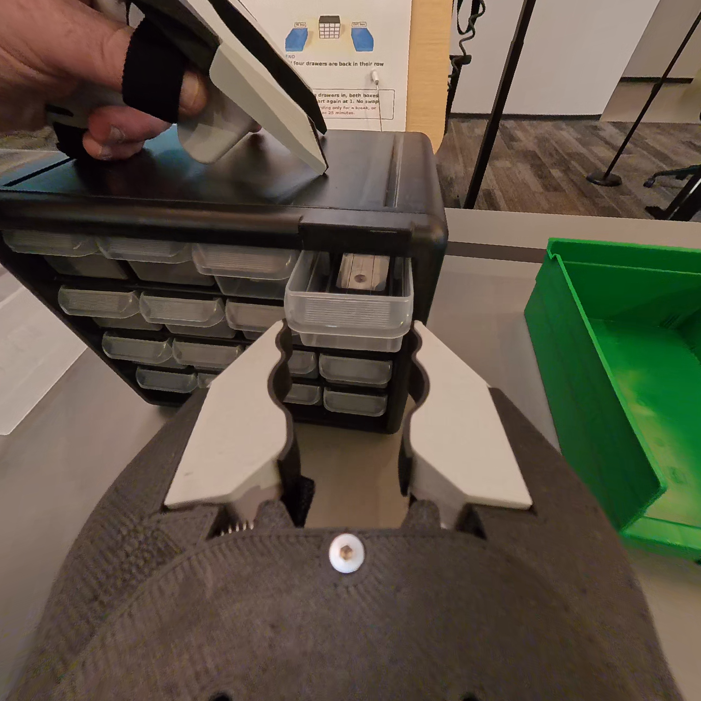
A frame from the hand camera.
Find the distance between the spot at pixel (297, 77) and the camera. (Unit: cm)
Approximately 19.4 cm.

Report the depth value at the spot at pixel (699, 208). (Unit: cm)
Approximately 171.9 cm.

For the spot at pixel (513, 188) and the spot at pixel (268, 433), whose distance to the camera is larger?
The spot at pixel (513, 188).

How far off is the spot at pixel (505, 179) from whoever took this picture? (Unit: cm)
Approximately 244.8 cm.

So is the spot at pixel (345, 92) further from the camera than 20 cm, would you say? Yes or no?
Yes.

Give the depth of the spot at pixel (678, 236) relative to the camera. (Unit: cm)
Approximately 53.2 cm.

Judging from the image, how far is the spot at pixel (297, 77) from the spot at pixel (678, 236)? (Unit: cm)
Approximately 71.4 cm.

